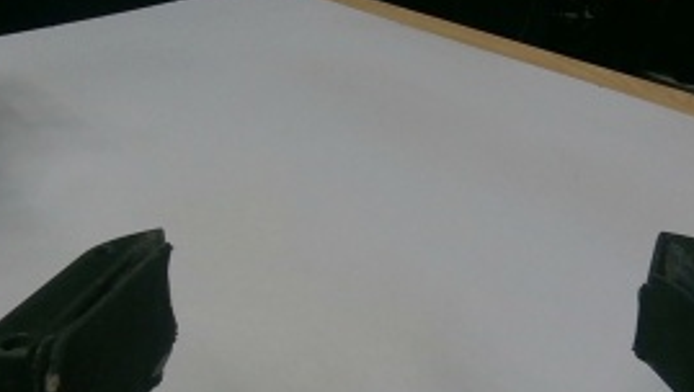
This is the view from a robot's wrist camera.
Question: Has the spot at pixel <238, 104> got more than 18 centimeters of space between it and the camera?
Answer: Yep.

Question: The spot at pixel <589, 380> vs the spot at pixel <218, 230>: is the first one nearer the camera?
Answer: Yep.

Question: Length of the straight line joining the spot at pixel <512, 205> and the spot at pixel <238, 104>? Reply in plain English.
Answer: I get 19.8 centimeters.

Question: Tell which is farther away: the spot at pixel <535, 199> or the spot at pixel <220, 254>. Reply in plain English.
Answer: The more distant is the spot at pixel <535, 199>.

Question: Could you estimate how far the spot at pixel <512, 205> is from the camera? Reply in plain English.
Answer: It's 29.5 centimeters away.

